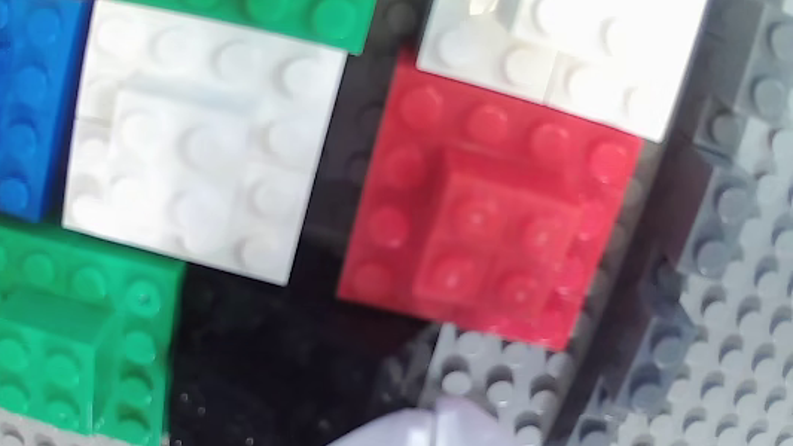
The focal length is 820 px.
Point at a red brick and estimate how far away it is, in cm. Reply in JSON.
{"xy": [488, 222], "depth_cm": 9.0}
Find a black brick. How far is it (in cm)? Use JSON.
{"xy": [274, 385], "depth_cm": 11.1}
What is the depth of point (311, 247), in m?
0.122
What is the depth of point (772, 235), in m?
0.119
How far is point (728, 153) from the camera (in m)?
0.106
